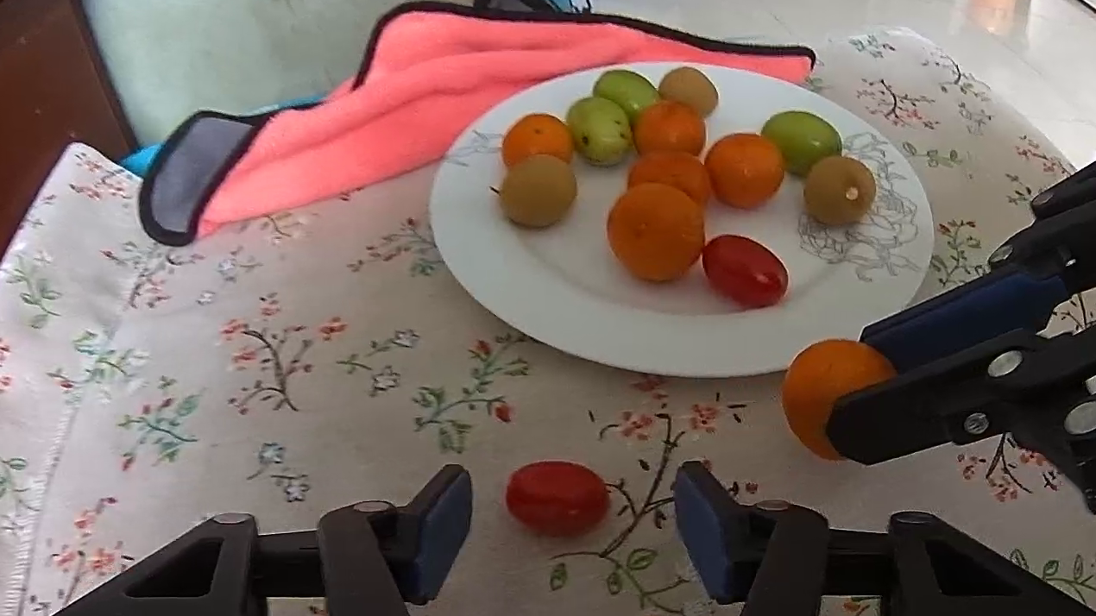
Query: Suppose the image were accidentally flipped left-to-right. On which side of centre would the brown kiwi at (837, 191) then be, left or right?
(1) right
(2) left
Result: 2
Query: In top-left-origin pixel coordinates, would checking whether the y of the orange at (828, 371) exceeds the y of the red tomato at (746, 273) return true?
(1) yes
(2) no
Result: 1
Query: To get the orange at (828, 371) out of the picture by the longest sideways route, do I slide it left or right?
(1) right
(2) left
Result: 2
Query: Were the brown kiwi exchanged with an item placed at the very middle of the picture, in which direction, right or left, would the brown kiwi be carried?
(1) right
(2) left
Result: 2
